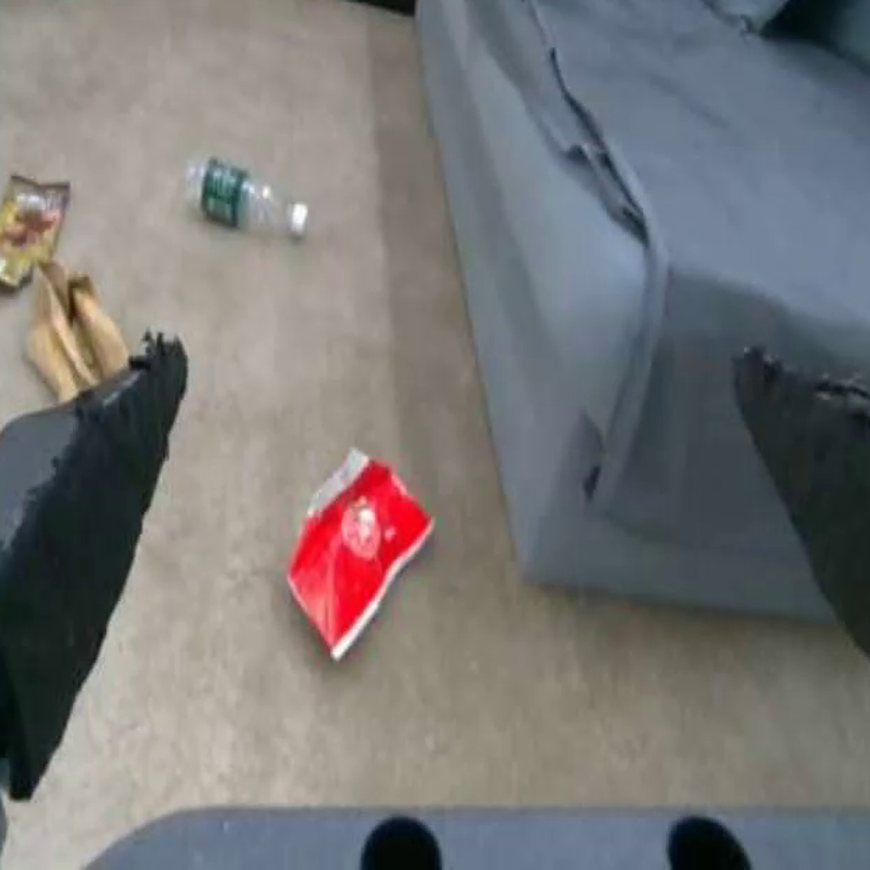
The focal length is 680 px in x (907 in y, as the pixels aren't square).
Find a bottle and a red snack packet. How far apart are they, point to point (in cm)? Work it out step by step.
Bottle: at (224, 189), depth ≈ 94.3 cm
Red snack packet: at (364, 529), depth ≈ 62.4 cm
Difference across the image ≈ 36.9 cm
Depth difference = 94.3 − 62.4 = 31.9 cm
Straight-line distance = √(difference across the image² + depth difference²) = √(36.9² + 31.9²) = 48.8 cm
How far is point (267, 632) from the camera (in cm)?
58.7
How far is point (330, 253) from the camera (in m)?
0.99
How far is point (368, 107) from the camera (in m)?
1.38
